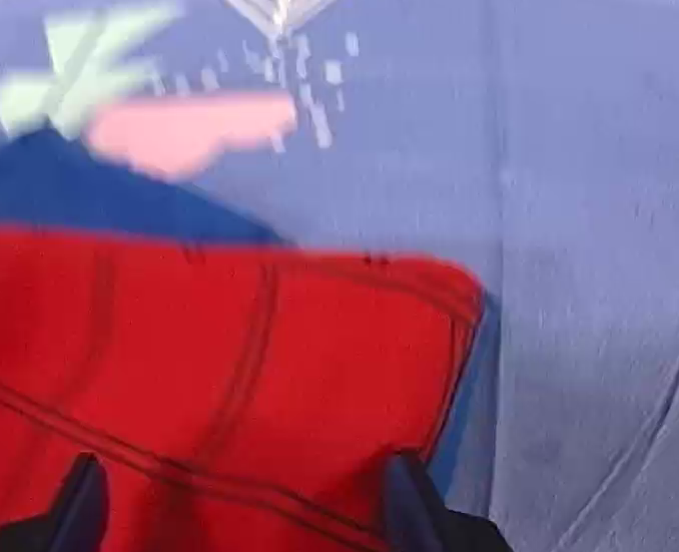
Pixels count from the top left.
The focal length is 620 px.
the point at (418, 179) distance to camera: 21.2 cm
the point at (447, 136) distance to camera: 22.2 cm
the point at (57, 535) distance to camera: 8.4 cm
the point at (163, 26) distance to camera: 28.9 cm
the point at (263, 155) distance to camera: 22.7 cm
the point at (606, 312) distance to camera: 17.5 cm
